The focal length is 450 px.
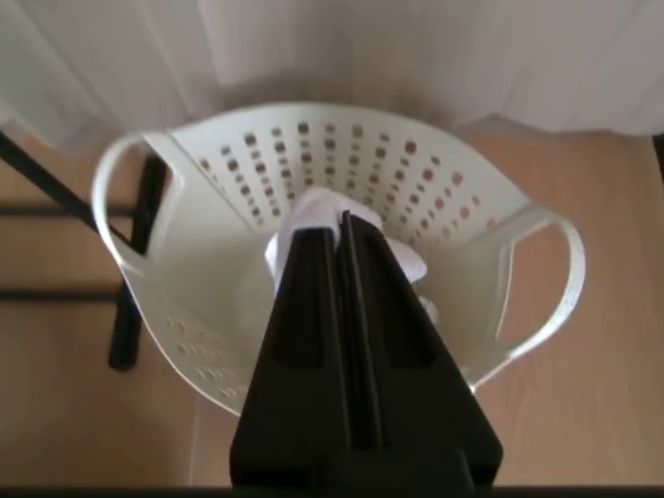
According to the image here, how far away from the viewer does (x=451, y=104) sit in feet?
2.64

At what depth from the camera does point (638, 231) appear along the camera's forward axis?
2.748 feet

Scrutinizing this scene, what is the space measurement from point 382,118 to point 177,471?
1.973 ft

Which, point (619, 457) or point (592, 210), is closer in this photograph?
point (619, 457)

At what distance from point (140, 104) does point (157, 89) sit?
0.130 feet

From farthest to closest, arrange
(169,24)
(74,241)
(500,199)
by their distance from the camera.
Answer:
(74,241)
(169,24)
(500,199)

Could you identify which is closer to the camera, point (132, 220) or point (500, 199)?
point (500, 199)

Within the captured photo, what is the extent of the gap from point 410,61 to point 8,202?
0.80 meters

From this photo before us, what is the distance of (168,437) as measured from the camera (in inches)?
27.51

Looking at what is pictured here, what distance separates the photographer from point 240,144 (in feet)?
1.86

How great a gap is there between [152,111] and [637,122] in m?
0.86

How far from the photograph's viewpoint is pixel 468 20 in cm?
63.2

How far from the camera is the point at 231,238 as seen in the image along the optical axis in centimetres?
69.5

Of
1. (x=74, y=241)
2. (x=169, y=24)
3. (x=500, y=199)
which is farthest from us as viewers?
(x=74, y=241)

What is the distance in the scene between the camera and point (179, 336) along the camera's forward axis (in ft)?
1.60

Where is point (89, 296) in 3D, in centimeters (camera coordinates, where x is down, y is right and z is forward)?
(8.4, -43.0, 76.9)

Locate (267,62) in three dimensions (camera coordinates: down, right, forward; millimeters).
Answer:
(-299, -103, 713)

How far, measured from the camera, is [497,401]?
724 mm

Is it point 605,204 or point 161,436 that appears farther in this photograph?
point 605,204

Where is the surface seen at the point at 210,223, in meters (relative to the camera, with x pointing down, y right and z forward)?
(-0.037, -0.171, 0.625)

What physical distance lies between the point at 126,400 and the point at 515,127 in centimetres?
85.1

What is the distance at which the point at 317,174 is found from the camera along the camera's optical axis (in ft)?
2.20

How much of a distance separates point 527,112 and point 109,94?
2.368ft
